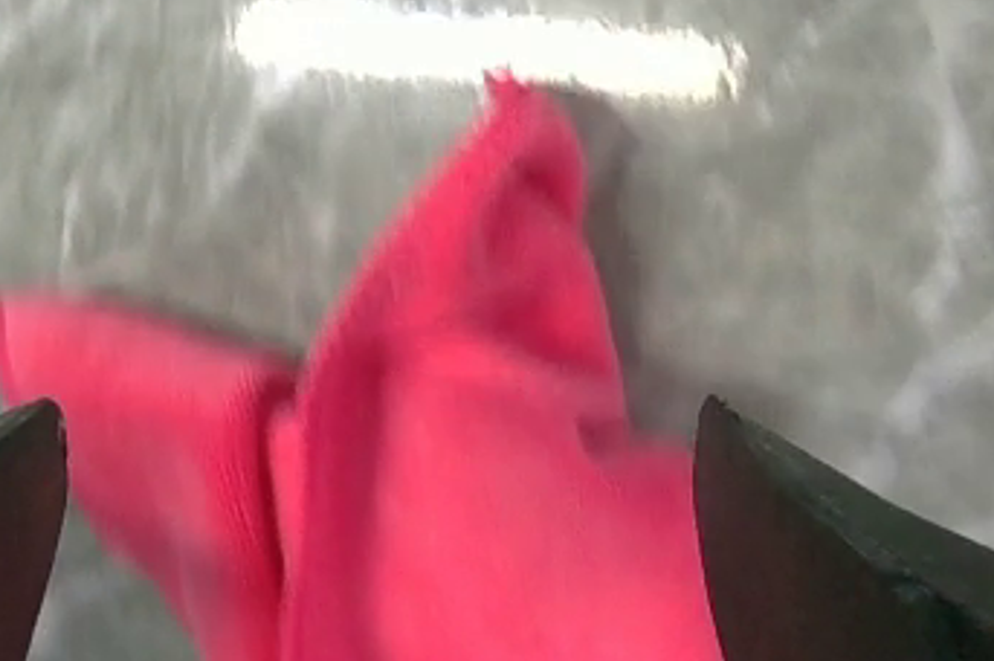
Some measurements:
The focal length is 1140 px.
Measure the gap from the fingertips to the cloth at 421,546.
about 0.085m

